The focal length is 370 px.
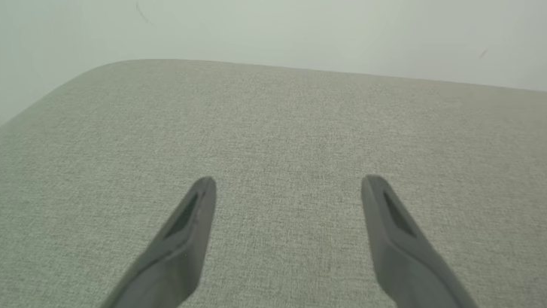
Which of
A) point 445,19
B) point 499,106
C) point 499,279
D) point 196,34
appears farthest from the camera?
point 196,34

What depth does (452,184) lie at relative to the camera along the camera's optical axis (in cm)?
26.0

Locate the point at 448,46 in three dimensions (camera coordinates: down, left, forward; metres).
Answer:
(-0.183, -0.297, 0.610)

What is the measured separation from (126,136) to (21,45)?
559mm

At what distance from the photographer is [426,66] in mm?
631

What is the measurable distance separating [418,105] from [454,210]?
0.166 metres

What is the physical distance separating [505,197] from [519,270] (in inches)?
2.48

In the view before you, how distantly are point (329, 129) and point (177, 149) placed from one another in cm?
13.0

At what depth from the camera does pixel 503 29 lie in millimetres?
585

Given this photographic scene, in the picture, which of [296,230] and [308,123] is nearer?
[296,230]

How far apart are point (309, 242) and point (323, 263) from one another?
0.053ft

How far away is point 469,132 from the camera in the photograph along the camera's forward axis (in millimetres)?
322

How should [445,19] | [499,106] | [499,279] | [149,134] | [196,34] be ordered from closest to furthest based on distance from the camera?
[499,279] → [149,134] → [499,106] → [445,19] → [196,34]

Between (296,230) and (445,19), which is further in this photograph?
(445,19)

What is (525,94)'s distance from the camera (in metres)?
0.420

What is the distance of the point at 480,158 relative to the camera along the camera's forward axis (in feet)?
0.940

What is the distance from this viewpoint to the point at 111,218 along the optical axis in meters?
0.237

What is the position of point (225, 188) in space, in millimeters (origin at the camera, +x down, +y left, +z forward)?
(24, 34, 257)

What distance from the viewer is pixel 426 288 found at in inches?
2.72

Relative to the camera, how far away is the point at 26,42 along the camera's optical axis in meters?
0.699

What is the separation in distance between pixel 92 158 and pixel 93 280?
12.1 centimetres

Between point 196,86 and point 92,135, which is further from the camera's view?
point 196,86

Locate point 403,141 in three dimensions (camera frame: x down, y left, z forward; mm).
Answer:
(-11, -111, 306)
